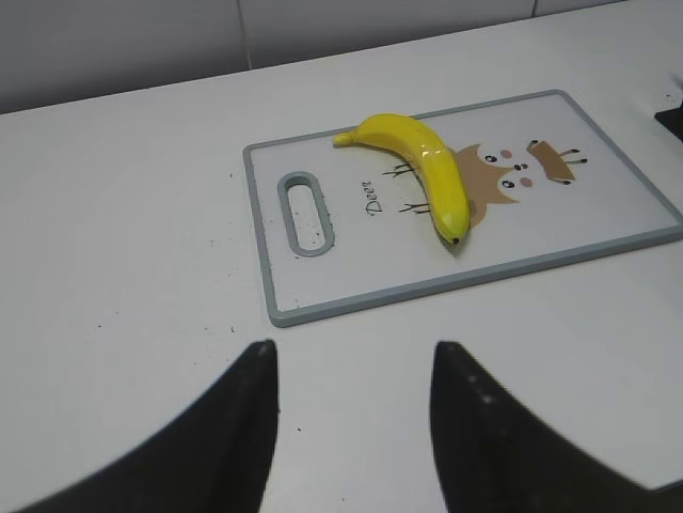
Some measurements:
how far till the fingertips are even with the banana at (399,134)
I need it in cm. Around 40.1 cm to go.
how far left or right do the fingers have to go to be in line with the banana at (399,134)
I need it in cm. Roughly 4.9 cm right for the banana at (399,134).
